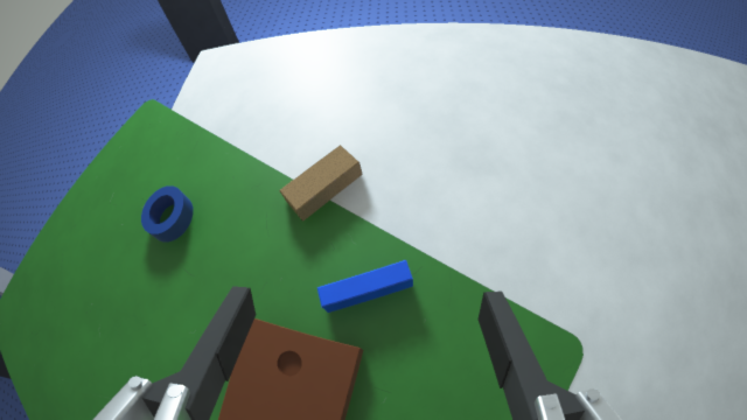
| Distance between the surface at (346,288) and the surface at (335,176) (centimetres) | 9.7 |
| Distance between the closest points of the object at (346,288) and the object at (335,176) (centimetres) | 6.8 |
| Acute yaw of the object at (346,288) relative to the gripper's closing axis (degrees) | 17 |
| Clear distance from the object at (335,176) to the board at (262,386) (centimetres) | 9.2 |
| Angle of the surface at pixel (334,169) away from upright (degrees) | 90 |
